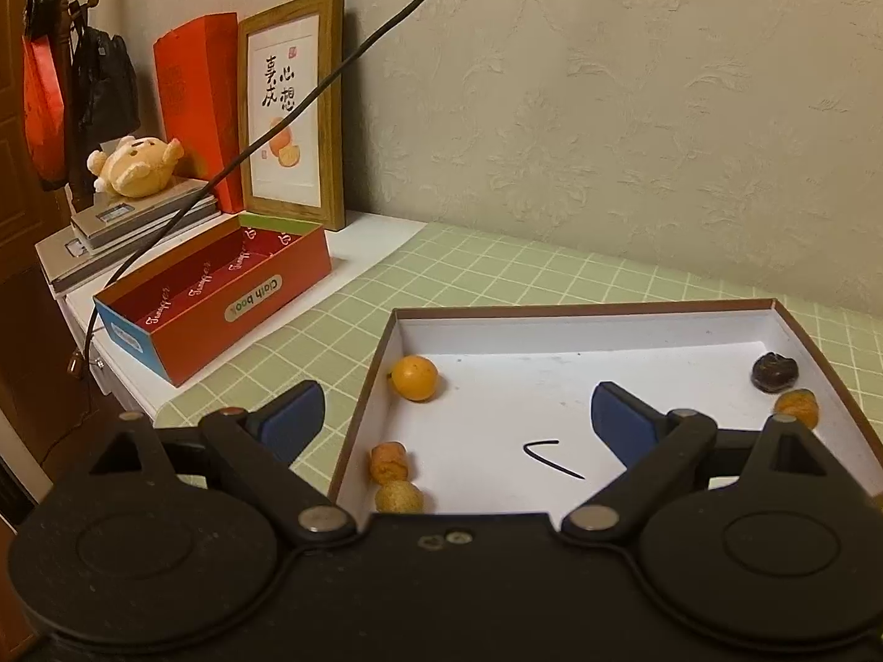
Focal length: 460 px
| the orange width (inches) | 1.5 |
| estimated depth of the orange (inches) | 12.6 |
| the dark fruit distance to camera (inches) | 11.3 |
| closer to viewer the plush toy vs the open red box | open red box |
